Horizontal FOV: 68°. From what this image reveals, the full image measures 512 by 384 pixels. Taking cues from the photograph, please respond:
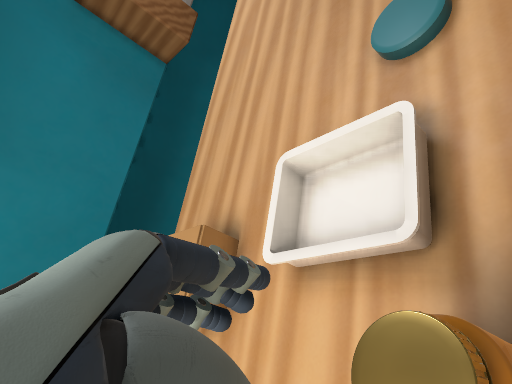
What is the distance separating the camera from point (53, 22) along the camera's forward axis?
1.26m

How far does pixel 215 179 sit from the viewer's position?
2.496ft

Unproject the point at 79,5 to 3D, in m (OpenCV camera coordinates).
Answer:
(-0.621, -0.656, 1.346)

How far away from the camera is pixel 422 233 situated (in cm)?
35.3

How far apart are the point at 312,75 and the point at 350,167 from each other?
23.7cm

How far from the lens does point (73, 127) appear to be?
1.22m

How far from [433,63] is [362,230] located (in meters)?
0.22

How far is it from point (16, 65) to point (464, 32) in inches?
47.56

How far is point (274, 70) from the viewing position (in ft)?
2.52

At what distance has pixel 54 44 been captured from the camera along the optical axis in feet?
4.09

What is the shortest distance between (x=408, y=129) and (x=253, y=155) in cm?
34.5

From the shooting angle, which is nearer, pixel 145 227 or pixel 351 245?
pixel 351 245

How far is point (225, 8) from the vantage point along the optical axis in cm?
218.4

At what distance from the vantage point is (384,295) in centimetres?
38.0

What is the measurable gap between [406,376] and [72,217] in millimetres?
1135

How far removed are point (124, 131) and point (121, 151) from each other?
7.8cm

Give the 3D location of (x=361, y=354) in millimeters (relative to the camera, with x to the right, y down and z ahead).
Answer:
(60, 93, 218)

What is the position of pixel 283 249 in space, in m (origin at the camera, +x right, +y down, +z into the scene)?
(0.034, 0.072, 0.479)

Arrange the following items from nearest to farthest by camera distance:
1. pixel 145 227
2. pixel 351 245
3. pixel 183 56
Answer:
pixel 351 245, pixel 145 227, pixel 183 56

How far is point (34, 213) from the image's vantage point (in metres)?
1.08

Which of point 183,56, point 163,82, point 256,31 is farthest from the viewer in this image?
point 183,56

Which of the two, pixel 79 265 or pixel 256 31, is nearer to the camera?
pixel 79 265
